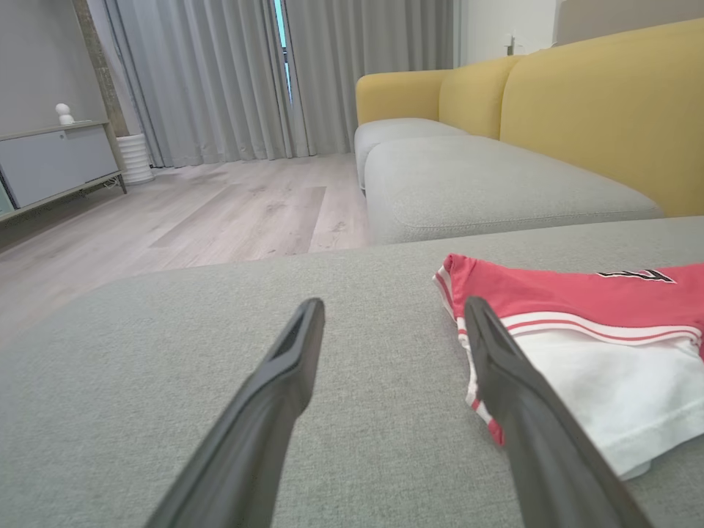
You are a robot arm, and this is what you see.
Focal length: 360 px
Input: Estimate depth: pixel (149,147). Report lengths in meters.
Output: ~3.623 m
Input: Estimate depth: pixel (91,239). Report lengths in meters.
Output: ~1.826 m
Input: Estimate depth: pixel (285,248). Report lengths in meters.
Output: ~1.476 m
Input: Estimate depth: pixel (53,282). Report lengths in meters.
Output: ~1.407 m
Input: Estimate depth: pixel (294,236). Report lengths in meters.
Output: ~1.609 m
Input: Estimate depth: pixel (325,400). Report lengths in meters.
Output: ~0.227 m
